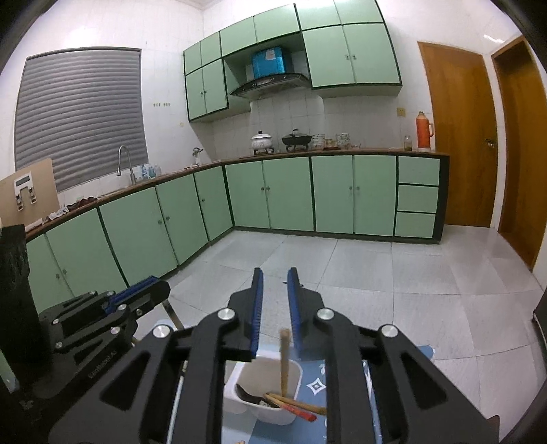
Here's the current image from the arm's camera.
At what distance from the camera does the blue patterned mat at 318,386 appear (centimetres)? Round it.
Looks like 27 cm.
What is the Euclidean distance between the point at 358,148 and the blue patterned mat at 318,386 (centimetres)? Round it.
roughly 190 cm
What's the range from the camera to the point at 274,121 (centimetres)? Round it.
I'd estimate 224 cm.
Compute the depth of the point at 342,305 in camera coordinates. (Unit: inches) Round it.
That's 43 in.
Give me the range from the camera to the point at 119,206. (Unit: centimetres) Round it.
That's 115 cm.
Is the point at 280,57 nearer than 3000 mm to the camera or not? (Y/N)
Y
